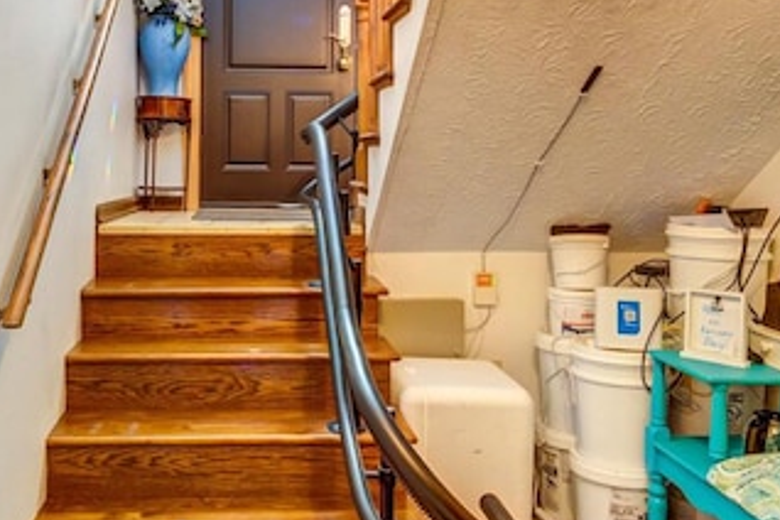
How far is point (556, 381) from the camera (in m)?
2.963
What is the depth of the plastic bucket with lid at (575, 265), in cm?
296.1
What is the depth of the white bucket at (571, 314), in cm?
292.4
